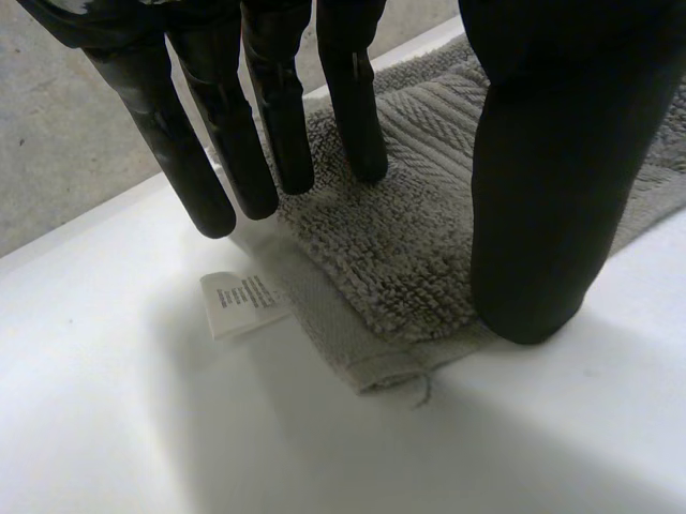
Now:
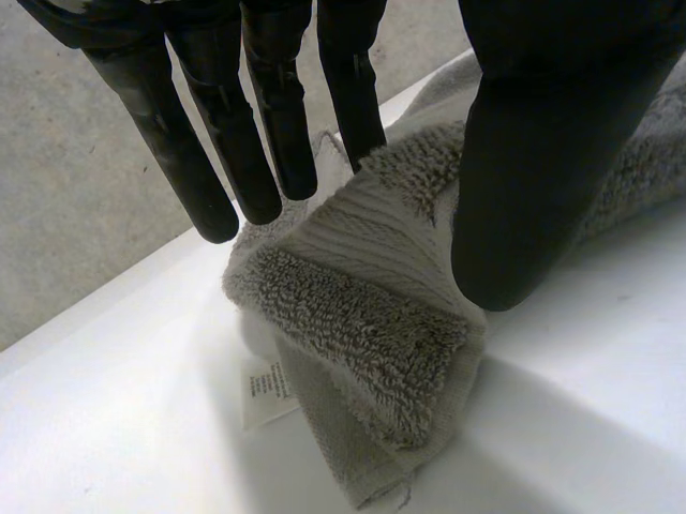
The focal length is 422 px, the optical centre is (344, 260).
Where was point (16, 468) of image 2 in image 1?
out of view
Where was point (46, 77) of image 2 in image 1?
out of view
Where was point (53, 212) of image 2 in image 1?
out of view
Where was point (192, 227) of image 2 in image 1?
[82, 214]
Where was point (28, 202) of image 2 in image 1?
out of view
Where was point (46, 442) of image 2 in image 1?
out of view
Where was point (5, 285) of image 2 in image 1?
out of view
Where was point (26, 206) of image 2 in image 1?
out of view
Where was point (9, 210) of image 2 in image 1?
out of view
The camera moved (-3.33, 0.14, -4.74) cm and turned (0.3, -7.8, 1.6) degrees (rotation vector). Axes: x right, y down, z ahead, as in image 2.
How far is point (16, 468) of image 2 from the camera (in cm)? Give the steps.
In image 1: out of view, so can't triangulate
Depth by eye ≈ 23.9 cm
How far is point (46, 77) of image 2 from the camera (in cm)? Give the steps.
In image 1: out of view, so can't triangulate
Depth by eye ≈ 50.4 cm
